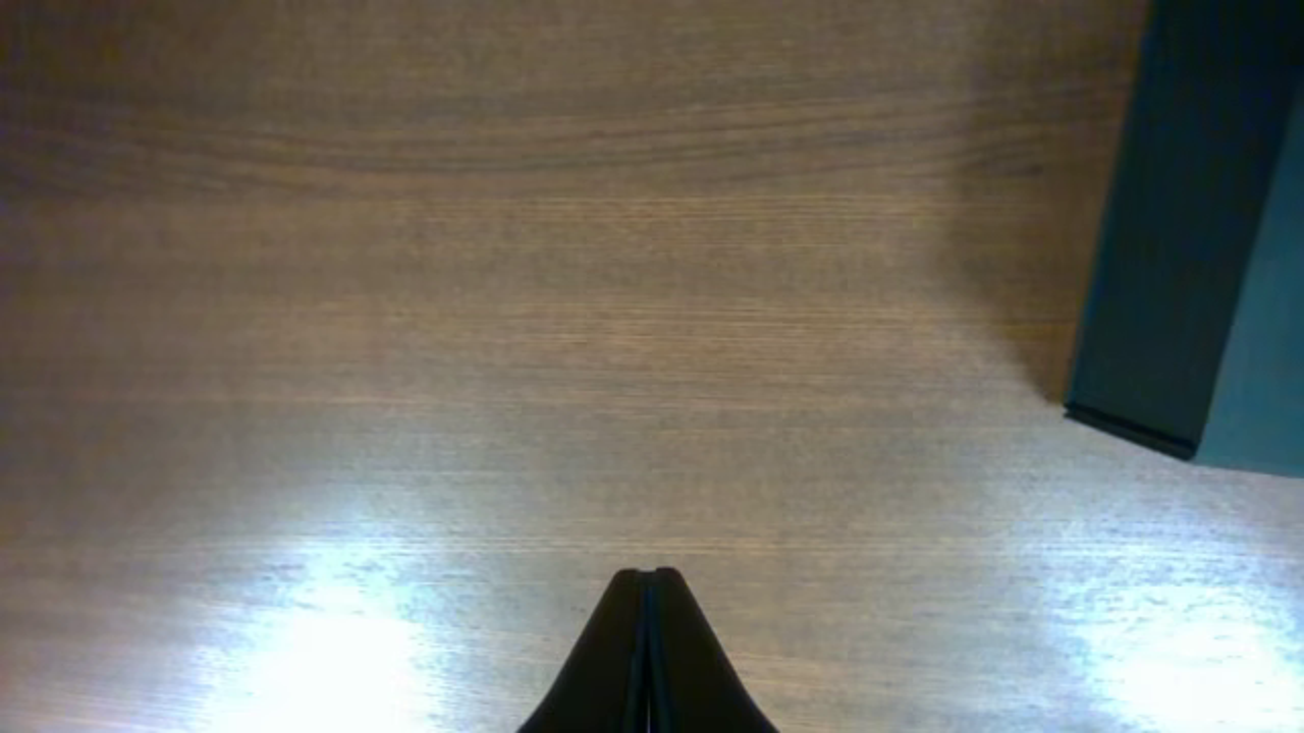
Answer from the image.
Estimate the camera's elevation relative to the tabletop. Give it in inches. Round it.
12 in
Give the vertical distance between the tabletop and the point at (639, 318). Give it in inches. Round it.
0 in
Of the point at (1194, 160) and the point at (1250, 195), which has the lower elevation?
the point at (1194, 160)
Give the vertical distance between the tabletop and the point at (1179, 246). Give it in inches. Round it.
2 in
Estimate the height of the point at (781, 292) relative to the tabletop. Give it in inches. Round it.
0 in
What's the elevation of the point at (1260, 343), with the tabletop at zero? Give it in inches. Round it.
3 in
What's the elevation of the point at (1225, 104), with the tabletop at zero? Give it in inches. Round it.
2 in
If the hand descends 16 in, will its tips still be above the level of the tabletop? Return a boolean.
false
